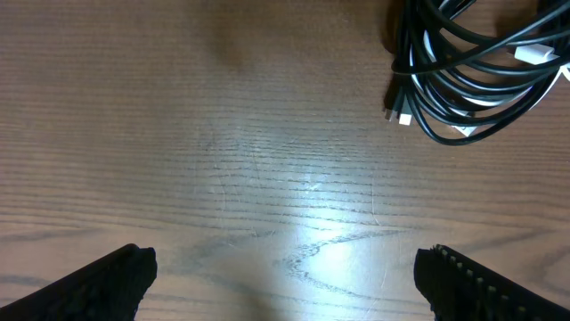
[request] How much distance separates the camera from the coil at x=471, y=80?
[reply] 16.8 centimetres
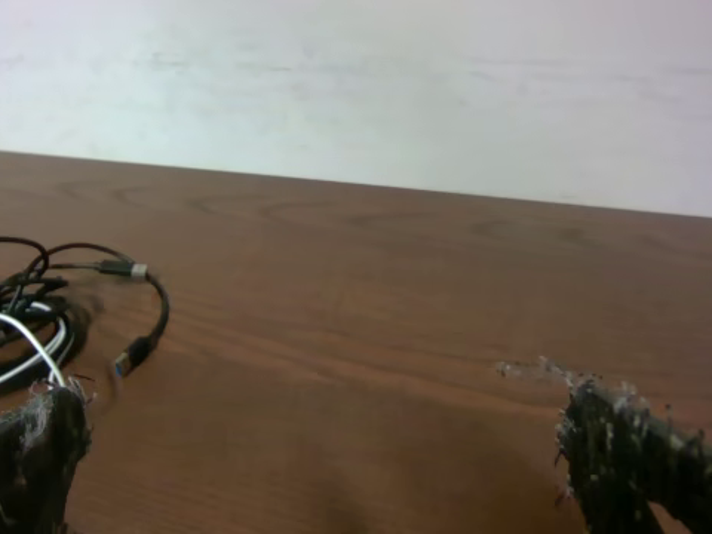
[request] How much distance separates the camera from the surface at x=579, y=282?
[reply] 44.4 centimetres
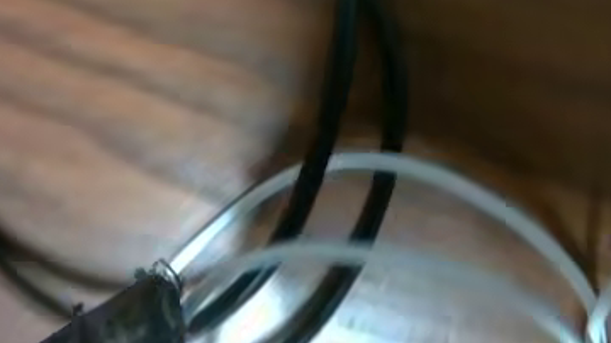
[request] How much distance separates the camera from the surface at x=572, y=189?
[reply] 11.3 centimetres
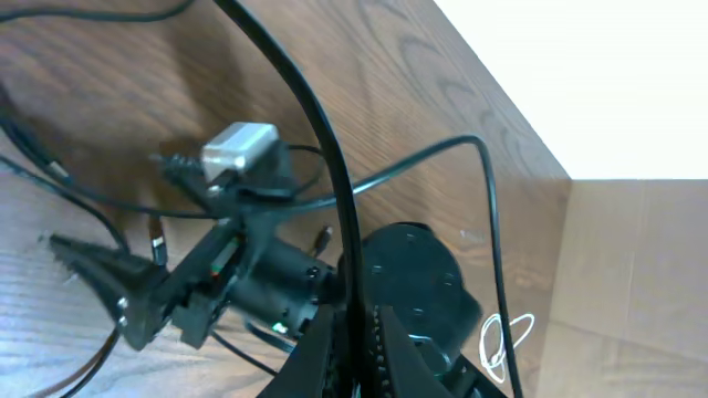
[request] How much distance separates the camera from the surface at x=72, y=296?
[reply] 25.9 centimetres
